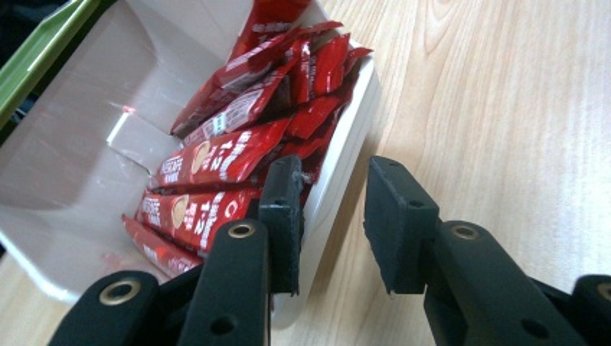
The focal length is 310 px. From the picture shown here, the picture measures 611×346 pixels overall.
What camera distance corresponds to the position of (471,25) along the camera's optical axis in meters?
0.18

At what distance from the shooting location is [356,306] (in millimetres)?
149

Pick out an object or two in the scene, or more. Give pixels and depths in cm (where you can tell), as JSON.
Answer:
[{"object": "white box", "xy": [72, 144], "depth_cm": 17.9}, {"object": "red sachets", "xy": [216, 163]}, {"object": "table", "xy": [490, 108], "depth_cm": 15.7}]

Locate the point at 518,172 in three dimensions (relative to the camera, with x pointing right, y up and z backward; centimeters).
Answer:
(9.4, 0.0, -13.8)

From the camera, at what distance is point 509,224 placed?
0.13m

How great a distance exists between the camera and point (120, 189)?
200 millimetres

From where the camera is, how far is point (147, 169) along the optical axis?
0.21 metres

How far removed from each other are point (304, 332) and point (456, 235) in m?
0.12

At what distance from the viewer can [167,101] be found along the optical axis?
8.64 inches

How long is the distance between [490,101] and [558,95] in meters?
0.03

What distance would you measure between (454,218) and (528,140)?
0.05 metres

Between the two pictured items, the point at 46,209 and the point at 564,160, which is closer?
the point at 564,160

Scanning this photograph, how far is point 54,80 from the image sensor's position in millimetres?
163

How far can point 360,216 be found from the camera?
0.555 feet

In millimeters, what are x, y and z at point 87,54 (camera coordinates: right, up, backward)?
(-123, 67, -175)

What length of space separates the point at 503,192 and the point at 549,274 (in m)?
0.04

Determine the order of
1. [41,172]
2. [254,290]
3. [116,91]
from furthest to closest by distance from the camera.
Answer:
1. [116,91]
2. [41,172]
3. [254,290]

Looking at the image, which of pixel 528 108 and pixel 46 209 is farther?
pixel 46 209
